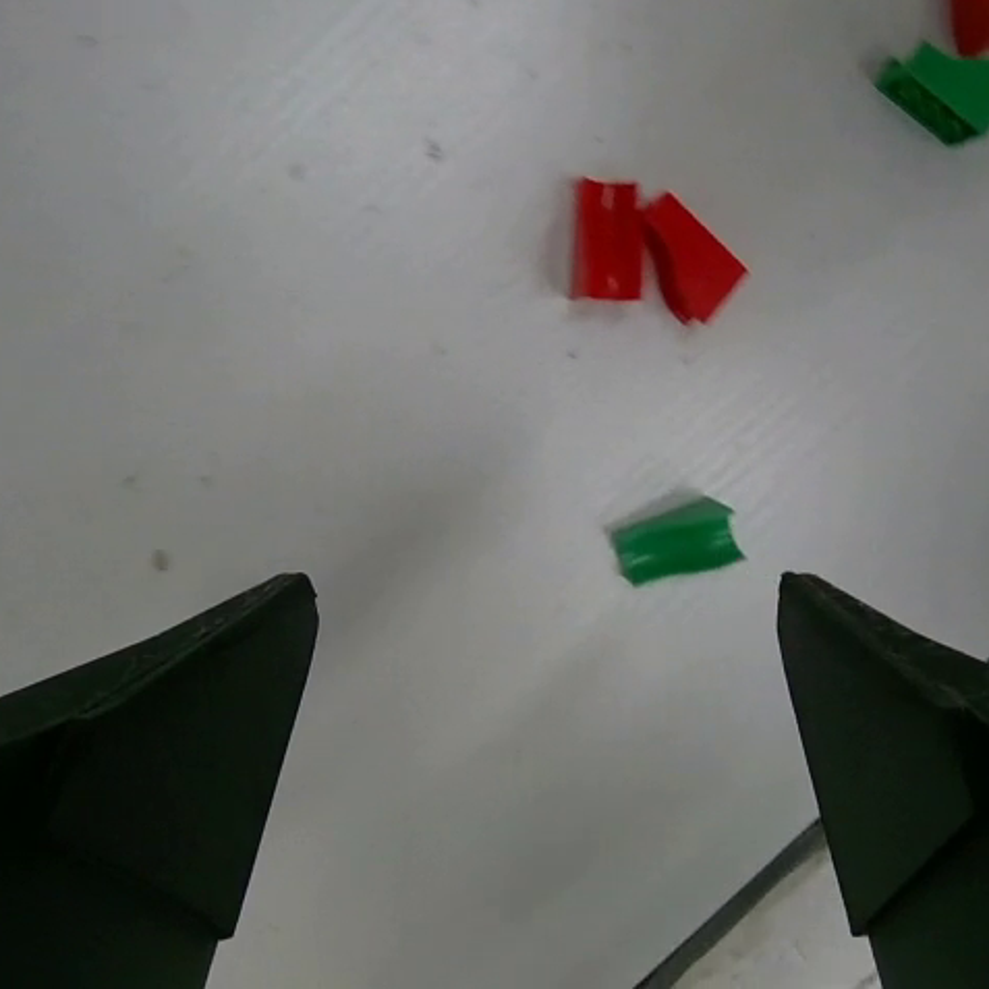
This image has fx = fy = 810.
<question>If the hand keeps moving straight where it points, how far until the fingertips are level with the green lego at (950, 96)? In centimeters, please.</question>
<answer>14.5</answer>
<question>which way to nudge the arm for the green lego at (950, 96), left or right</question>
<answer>right</answer>
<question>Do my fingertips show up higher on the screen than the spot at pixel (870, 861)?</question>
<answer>yes</answer>
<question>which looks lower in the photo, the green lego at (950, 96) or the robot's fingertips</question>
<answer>the robot's fingertips</answer>
